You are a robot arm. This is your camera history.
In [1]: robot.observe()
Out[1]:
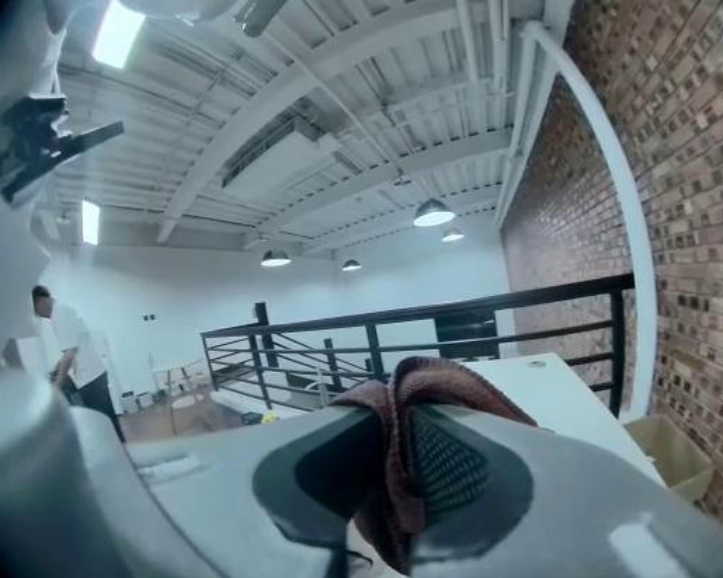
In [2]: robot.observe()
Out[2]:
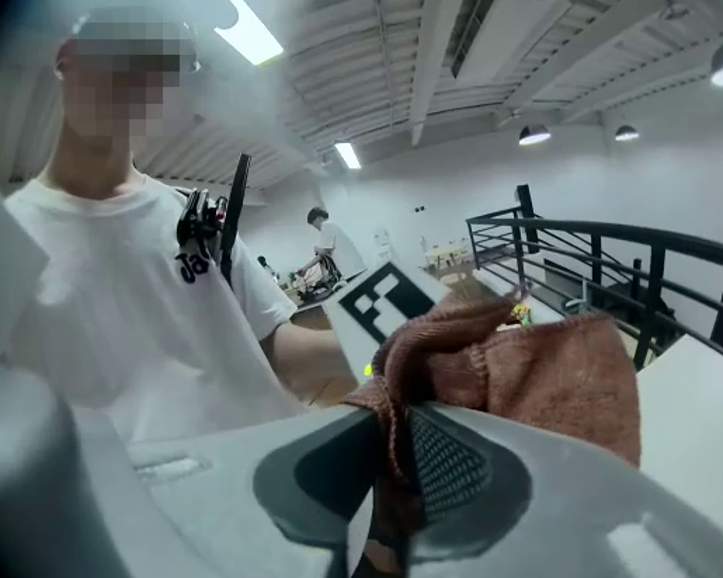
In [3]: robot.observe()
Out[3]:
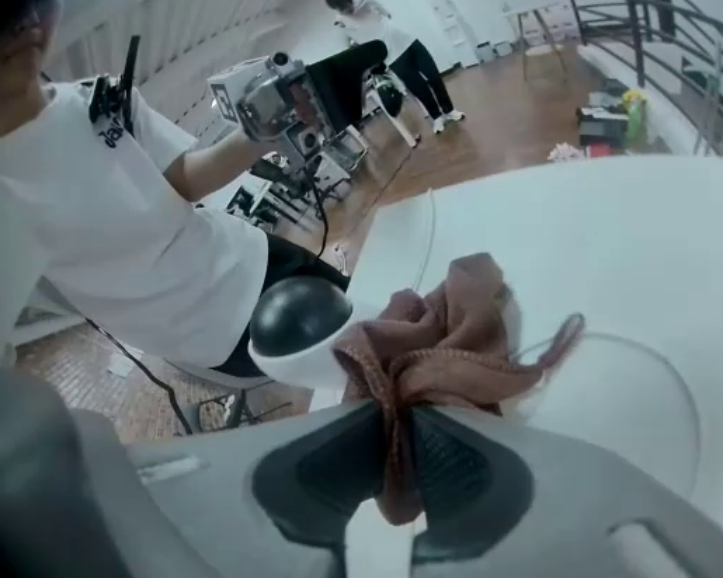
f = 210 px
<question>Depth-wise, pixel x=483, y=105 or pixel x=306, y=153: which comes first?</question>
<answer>pixel x=306, y=153</answer>
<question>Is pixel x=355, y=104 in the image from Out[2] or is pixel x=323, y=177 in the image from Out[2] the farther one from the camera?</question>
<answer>pixel x=323, y=177 in the image from Out[2]</answer>
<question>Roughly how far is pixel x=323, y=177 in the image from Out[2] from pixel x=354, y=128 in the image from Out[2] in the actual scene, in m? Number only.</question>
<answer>1.32</answer>
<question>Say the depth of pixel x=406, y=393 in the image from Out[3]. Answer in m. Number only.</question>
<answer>0.10</answer>
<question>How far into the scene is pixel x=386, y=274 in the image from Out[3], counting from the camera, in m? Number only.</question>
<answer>0.23</answer>
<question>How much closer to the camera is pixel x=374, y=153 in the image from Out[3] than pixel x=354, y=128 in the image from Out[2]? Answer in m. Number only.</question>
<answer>0.53</answer>
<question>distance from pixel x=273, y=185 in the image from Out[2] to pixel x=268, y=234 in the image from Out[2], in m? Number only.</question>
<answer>1.10</answer>
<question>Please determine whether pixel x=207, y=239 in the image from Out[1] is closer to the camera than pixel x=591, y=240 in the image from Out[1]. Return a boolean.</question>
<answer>false</answer>
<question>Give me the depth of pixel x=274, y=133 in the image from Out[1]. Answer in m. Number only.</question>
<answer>1.90</answer>
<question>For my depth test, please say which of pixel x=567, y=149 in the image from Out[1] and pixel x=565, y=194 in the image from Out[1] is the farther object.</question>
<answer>pixel x=565, y=194 in the image from Out[1]</answer>
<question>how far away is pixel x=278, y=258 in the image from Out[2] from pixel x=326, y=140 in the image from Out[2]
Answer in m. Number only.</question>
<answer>2.78</answer>
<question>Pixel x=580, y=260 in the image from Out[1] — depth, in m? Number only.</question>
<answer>1.18</answer>
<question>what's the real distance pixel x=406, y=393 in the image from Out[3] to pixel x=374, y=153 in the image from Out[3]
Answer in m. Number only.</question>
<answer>3.10</answer>
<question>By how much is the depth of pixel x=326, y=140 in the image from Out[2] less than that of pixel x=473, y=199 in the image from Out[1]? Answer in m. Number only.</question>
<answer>0.70</answer>
